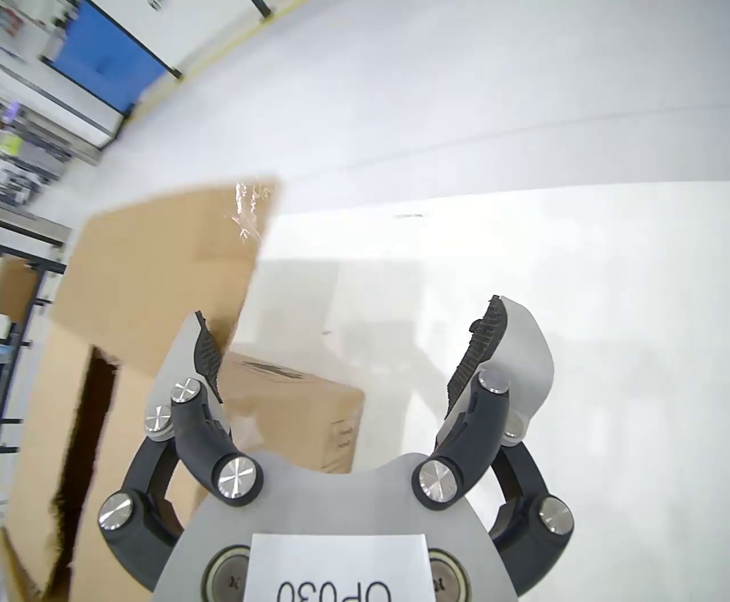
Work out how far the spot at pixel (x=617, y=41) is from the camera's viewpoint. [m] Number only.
0.76
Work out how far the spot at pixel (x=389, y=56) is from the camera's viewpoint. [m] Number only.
1.29
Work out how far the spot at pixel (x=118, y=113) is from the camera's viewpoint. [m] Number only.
3.35
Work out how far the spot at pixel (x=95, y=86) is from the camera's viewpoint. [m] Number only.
2.98
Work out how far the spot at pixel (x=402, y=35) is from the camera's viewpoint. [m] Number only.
1.28
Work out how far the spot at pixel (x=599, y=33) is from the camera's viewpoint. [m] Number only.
0.80
